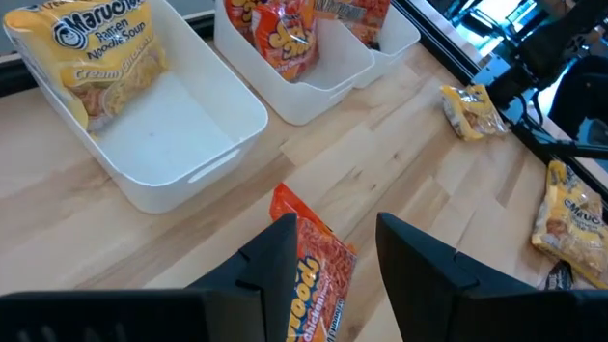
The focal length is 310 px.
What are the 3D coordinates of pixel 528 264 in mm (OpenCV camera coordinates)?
(345, 143, 470)

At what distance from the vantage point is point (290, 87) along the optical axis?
37.0 centimetres

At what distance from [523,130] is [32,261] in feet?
2.61

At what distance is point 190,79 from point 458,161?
17.33 inches

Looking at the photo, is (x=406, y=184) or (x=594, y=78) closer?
(x=406, y=184)

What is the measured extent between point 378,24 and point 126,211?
0.48m

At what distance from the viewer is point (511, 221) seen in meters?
0.51

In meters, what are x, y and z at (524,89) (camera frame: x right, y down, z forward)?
(0.438, -0.162, 0.609)

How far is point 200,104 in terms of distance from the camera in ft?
1.23

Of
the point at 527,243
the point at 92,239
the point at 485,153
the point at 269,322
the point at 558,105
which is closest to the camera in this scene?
the point at 269,322

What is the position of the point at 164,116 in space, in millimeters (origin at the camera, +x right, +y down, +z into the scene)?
(-155, -61, 350)

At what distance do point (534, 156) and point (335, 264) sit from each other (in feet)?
1.91

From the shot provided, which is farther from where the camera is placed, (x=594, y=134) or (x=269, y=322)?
(x=594, y=134)

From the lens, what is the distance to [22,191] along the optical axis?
26.6 centimetres

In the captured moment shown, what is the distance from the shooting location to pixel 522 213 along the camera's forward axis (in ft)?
1.74

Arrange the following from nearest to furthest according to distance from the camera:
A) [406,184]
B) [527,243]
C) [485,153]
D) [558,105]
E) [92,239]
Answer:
[92,239]
[406,184]
[527,243]
[485,153]
[558,105]

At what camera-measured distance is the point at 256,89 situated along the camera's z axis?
0.42m

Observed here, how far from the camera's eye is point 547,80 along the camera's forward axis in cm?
57.2

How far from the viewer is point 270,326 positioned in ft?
0.22

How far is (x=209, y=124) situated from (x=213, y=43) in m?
0.14

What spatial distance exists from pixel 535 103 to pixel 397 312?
784 millimetres

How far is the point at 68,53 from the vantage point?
242 millimetres

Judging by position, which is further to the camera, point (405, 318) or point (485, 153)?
point (485, 153)
